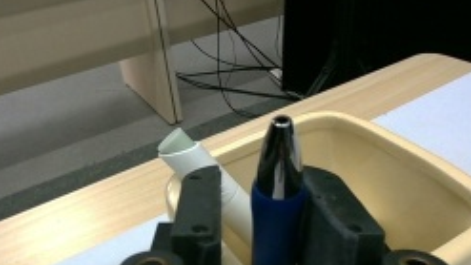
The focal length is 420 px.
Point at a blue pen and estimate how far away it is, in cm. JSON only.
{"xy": [277, 193], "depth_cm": 9.0}
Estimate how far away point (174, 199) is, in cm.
12.4
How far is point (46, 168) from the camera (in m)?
1.635
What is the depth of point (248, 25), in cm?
177.1
